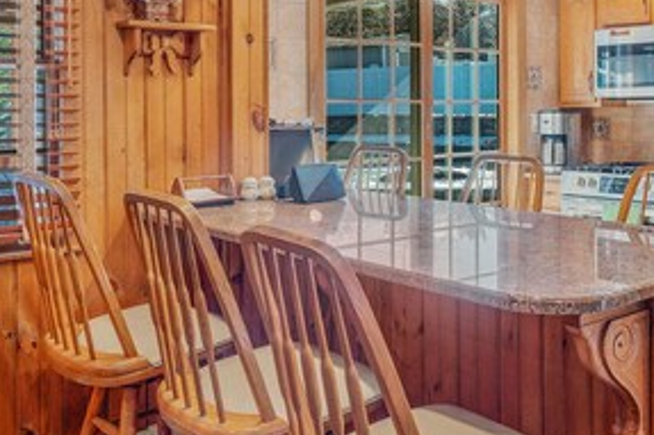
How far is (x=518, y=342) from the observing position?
6.37ft

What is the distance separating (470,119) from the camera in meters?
4.51

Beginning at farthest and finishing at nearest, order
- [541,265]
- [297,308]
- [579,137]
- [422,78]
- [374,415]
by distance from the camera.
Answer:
[579,137]
[422,78]
[374,415]
[541,265]
[297,308]

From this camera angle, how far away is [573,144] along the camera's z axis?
4934 millimetres

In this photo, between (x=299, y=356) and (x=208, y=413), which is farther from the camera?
(x=208, y=413)

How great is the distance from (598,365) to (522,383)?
491 mm

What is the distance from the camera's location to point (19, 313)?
2.63 m

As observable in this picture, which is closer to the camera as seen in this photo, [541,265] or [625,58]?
[541,265]

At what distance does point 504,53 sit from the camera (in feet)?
15.2

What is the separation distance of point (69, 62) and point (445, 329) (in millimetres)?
1478

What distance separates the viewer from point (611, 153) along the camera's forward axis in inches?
192

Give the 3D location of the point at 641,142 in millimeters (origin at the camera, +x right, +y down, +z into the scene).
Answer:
(2000, -468, 4720)

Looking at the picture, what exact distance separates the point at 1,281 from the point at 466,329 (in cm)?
145

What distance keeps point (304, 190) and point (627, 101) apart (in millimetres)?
2665

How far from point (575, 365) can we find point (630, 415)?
0.22 m

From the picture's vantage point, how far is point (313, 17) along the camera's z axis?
11.9 feet

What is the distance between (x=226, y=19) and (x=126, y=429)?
1.48 meters

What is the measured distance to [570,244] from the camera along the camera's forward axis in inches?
71.5

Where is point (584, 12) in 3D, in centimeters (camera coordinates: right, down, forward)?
(161, -128, 460)

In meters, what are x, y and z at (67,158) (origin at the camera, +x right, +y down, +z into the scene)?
(-0.83, -0.20, 2.66)

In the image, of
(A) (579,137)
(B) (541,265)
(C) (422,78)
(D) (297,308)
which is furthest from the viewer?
(A) (579,137)

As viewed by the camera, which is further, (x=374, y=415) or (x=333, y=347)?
(x=333, y=347)

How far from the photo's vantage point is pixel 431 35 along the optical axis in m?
4.18
